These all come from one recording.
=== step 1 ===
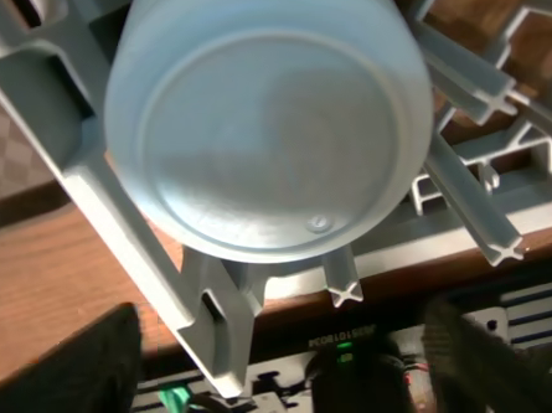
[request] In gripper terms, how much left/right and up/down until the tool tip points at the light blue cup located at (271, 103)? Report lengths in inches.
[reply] left by 0.0, up by 2.2
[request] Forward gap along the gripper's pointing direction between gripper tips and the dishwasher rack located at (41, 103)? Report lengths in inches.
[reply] 1.2
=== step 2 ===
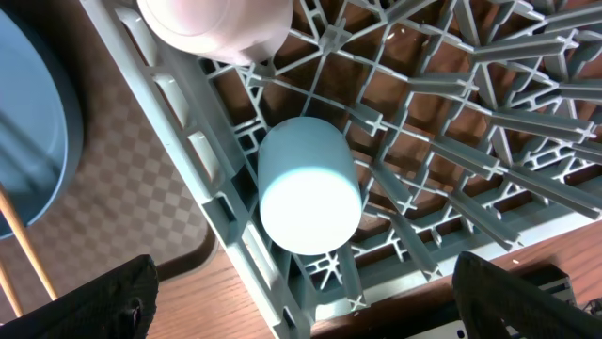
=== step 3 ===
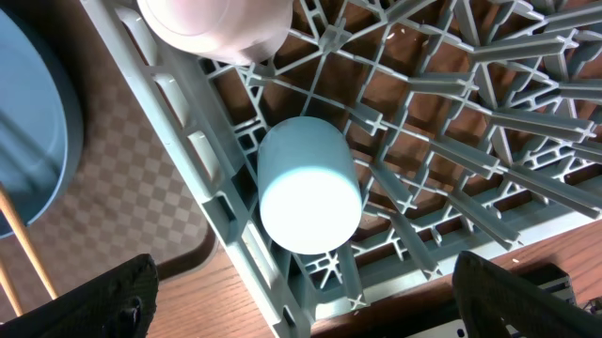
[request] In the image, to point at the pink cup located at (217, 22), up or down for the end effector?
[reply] up
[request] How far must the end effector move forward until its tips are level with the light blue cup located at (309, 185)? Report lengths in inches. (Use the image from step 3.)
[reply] 2.9
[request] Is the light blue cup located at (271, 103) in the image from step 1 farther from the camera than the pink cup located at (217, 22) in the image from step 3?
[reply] No
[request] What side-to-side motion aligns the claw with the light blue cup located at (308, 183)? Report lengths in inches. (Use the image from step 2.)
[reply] right by 0.2
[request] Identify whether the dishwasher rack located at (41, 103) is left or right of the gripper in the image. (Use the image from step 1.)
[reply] left
